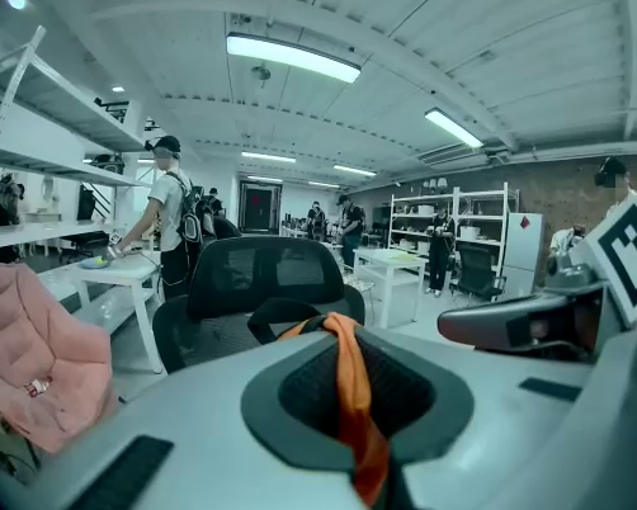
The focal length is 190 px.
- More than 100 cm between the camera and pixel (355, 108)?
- yep
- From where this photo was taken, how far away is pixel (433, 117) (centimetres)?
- about 173.4 cm
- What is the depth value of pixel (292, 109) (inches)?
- about 106.6 in
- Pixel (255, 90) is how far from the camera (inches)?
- about 86.5 in
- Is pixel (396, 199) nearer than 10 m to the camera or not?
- yep
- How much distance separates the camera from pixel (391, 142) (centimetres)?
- about 341.3 cm
